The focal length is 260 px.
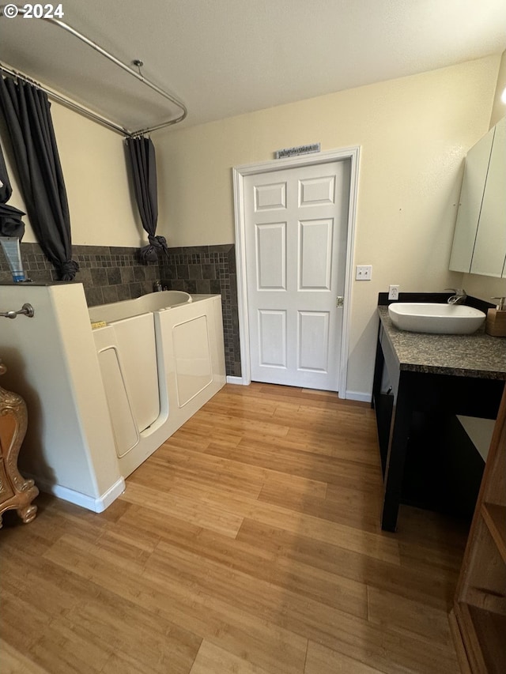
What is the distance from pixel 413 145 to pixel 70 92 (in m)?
2.31

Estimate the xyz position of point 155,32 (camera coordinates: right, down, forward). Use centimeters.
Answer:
(-49, -153, 130)

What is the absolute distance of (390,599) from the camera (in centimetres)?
92

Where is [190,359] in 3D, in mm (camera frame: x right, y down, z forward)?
(-499, 182, 2043)

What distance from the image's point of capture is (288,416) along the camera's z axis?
2053 mm

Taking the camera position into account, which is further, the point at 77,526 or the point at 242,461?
the point at 242,461

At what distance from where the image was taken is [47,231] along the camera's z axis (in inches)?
64.3

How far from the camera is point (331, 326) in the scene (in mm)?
2229

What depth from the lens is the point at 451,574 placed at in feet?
3.24

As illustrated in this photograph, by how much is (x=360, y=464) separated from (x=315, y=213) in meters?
1.83

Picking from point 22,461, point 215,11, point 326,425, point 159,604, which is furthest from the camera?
point 326,425

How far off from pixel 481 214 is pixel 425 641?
5.96ft

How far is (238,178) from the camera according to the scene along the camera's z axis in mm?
2129

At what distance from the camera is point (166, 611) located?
911 millimetres

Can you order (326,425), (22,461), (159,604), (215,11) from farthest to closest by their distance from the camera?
1. (326,425)
2. (22,461)
3. (215,11)
4. (159,604)

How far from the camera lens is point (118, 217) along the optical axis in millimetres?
2201

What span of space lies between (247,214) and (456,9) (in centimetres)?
151

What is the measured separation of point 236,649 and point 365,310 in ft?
6.45

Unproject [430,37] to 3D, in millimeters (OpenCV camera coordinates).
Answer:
(934, -1577, 1354)

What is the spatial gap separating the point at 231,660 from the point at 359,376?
1839mm

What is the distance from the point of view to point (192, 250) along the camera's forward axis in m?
2.44

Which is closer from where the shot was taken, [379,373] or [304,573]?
[304,573]

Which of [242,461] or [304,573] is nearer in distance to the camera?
[304,573]
